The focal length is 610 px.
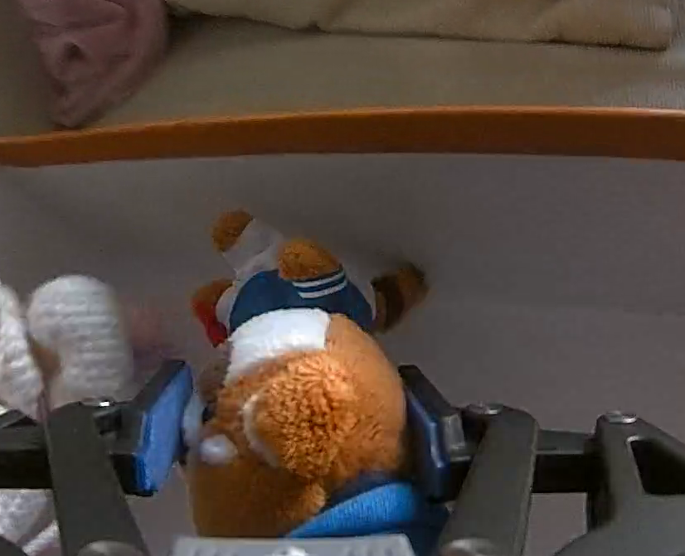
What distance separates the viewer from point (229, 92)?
12.70 inches

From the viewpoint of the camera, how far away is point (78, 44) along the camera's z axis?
34.6 cm

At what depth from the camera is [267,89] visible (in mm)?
311

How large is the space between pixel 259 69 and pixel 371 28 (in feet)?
0.22

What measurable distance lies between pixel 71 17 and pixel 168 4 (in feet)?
0.21

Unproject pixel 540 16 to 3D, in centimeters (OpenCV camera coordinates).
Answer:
(8.8, -11.1, 24.3)

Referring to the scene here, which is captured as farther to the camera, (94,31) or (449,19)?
(94,31)

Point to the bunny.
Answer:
(7, 344)

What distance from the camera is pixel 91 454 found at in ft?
0.25

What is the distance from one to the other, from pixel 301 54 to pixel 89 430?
26.8 cm

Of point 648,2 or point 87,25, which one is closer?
point 648,2

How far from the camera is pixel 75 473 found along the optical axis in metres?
0.07

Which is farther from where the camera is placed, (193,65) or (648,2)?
(193,65)

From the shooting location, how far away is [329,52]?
30.3 cm

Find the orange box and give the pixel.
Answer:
(388, 124)

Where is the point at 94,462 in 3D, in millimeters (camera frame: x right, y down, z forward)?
(-32, 25, 75)

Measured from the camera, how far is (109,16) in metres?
0.34

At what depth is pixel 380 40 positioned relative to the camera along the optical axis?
29.2 centimetres

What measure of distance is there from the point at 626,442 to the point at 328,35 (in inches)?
10.87
